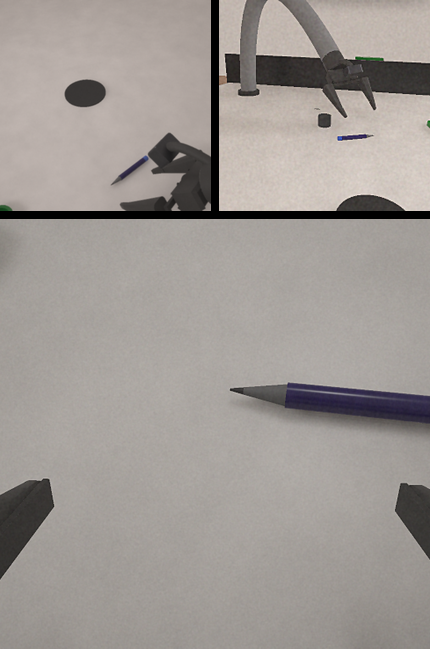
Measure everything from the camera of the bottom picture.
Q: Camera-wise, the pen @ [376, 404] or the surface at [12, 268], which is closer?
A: pen @ [376, 404]
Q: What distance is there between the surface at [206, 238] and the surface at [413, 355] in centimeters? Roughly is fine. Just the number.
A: 13
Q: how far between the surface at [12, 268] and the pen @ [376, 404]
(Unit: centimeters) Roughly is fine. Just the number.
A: 21
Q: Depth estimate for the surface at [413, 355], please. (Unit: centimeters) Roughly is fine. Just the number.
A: 16
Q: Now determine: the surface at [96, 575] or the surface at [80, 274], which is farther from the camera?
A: surface at [80, 274]
